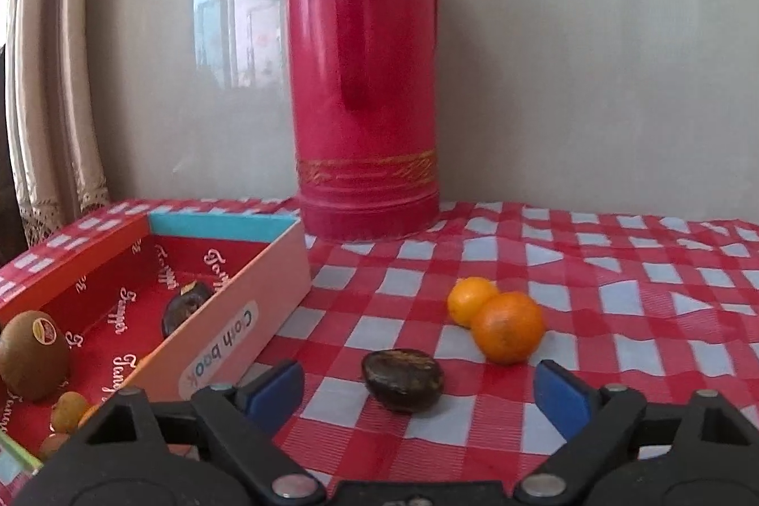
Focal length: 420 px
Query: How far does the camera sit from the dark brown wrinkled fruit @ (403,380)? I need it in mm. Roughly is fine. Digits only.
Result: 187
Query: How far does the camera sit from the red checked tabletop @ (686,335)? I need it in mm. Roughly is fine. Digits only.
Result: 240
Query: Would the dark brown wrinkled fruit @ (403,380) go between two walls 80 millimeters apart?
Result: yep
